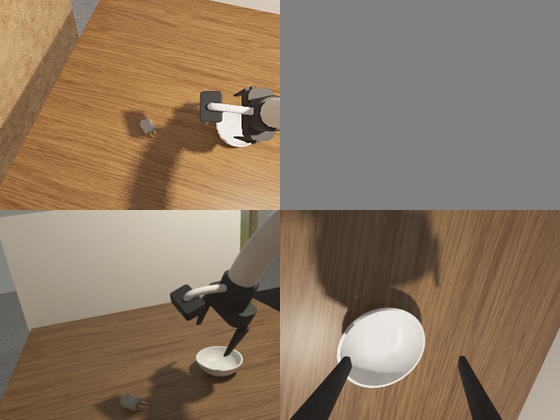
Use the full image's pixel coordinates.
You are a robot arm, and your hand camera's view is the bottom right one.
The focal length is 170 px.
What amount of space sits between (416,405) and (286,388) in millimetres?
199

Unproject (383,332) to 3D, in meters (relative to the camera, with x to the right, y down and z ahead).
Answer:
(-0.049, 0.023, 0.219)

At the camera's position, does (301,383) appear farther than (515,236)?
No

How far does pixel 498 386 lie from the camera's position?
0.407 meters

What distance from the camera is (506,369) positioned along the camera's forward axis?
0.399 metres

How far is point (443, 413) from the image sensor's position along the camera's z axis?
34.1 cm

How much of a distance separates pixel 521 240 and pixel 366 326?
0.291 metres

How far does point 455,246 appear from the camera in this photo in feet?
0.761

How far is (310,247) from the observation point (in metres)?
0.161

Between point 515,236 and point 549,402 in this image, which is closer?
point 515,236

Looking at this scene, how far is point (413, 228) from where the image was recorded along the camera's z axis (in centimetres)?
19.9

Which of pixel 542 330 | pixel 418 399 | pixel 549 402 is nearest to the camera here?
pixel 418 399

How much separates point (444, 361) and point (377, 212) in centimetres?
24.3

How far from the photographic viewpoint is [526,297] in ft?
1.124

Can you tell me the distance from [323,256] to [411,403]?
0.260m

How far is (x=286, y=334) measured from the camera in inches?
6.88

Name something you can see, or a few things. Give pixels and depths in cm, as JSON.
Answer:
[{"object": "bowl", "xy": [382, 347], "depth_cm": 22.6}]

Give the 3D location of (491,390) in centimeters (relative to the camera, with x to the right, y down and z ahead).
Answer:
(17.2, 18.2, 39.8)
